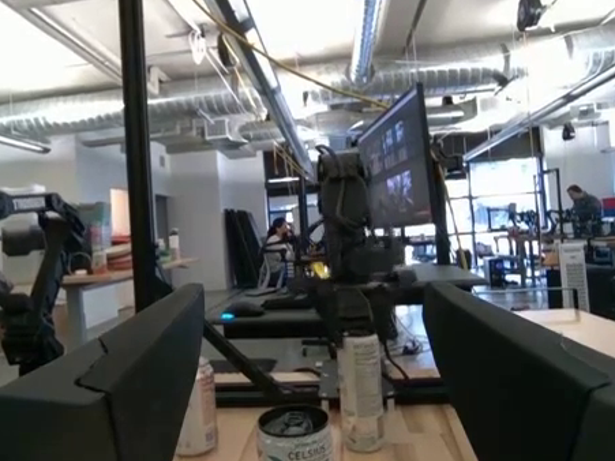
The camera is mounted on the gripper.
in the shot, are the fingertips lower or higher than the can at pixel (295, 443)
Higher.
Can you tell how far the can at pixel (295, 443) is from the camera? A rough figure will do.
17 inches.
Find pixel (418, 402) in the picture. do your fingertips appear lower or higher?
Higher.
